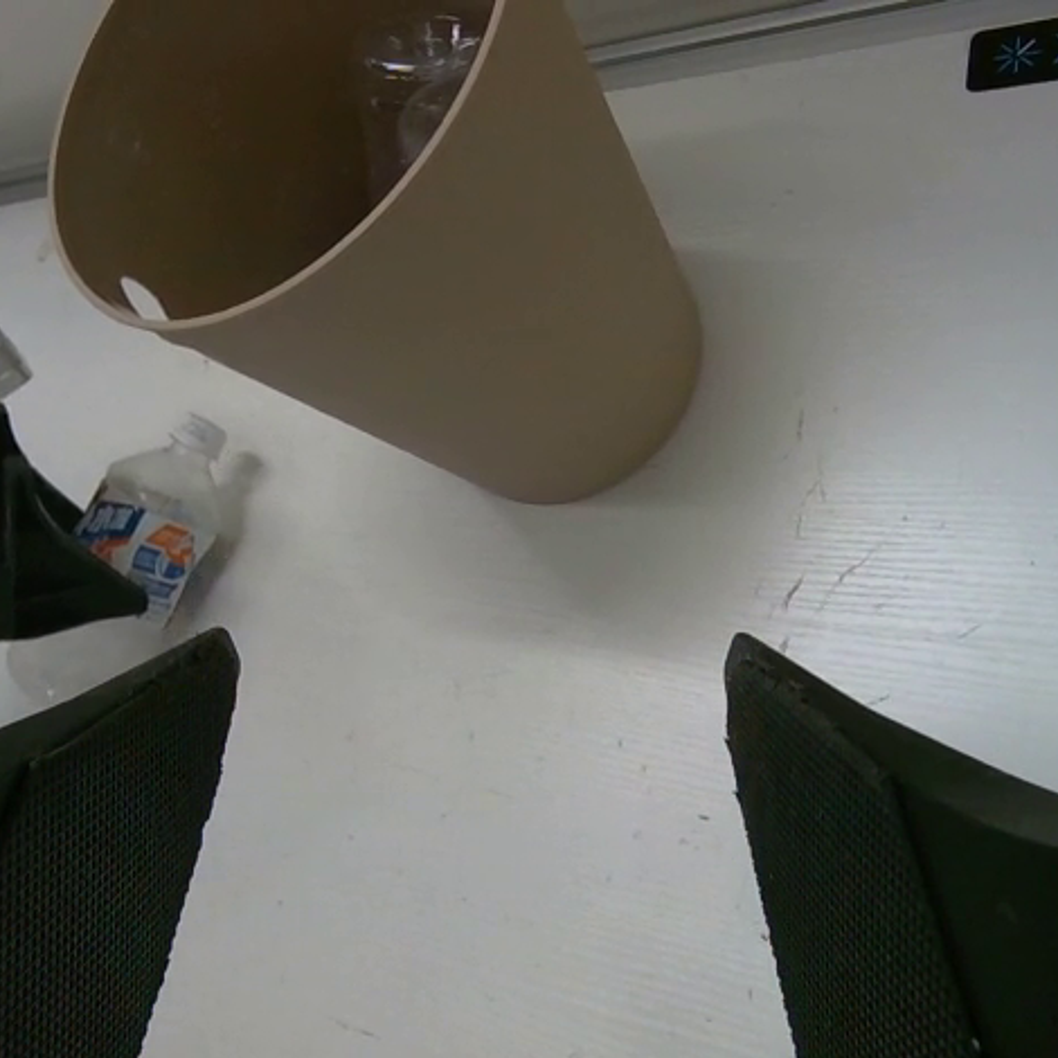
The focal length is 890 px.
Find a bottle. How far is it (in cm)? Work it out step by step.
Location: (151, 518)
Opposite edges: (77, 535), (183, 593)
Size in the image = √((183 − 77)² + (593 − 535)²) = 121 px
Real size ≈ 7.0 cm
Distance = focal length × real size ÷ size in the image = 890 × 7.0 ÷ 121 = 51.5 cm
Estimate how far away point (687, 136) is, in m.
0.493
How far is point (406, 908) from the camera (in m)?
0.457
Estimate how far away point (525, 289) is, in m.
0.298
